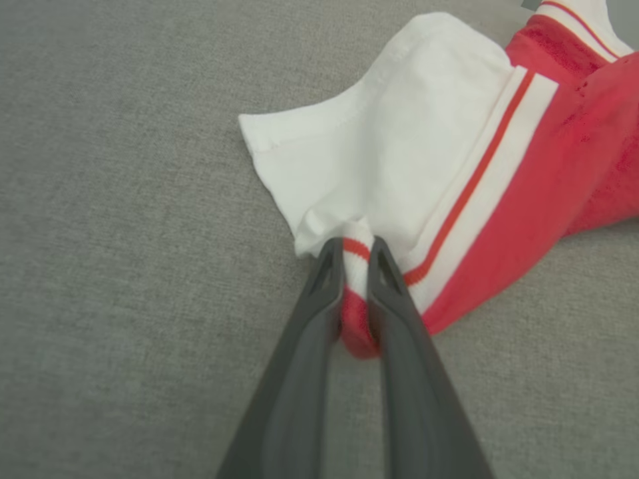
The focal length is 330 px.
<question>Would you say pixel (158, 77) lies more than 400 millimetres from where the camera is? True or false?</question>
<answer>False.</answer>
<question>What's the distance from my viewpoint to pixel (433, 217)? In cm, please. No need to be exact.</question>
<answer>11 centimetres.</answer>
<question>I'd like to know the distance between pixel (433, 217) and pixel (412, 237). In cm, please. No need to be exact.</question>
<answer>1 centimetre.</answer>
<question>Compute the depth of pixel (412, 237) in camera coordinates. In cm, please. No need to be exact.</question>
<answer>10 centimetres.</answer>
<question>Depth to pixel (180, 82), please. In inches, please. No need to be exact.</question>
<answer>6 inches.</answer>
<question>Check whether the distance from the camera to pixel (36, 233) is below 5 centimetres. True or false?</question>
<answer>False.</answer>
